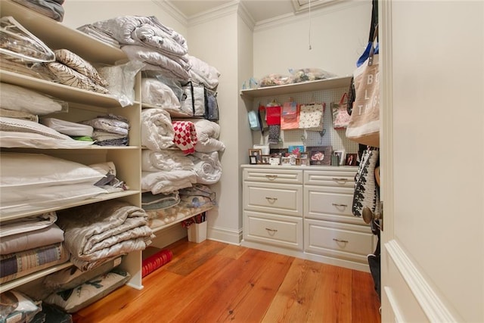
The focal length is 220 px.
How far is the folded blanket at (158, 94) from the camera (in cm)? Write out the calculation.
Edges: (141, 90), (179, 100)
Physical size: about 32.0 cm
Size in the image = sqrt((179 - 141)^2 + (100 - 90)^2) = 39 px
Depth = focal length * physical size / size in the image = 220 * 32.0 / 39 = 180.5 cm
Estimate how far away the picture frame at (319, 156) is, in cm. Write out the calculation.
Edges: (306, 151), (332, 151)
Physical size: about 27.7 cm
Size in the image = 332 - 306 = 26 px
Depth = focal length * physical size / size in the image = 220 * 27.7 / 26 = 234.4 cm
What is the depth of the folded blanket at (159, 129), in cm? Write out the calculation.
Edges: (157, 108), (157, 150)
Physical size: about 33.1 cm
Size in the image = 150 - 108 = 42 px
Depth = focal length * physical size / size in the image = 220 * 33.1 / 42 = 173.4 cm
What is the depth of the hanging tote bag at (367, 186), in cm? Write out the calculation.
Edges: (367, 147), (361, 217)
Physical size: about 37.9 cm
Size in the image = sqrt((367 - 361)^2 + (217 - 147)^2) = 70 px
Depth = focal length * physical size / size in the image = 220 * 37.9 / 70 = 119.1 cm
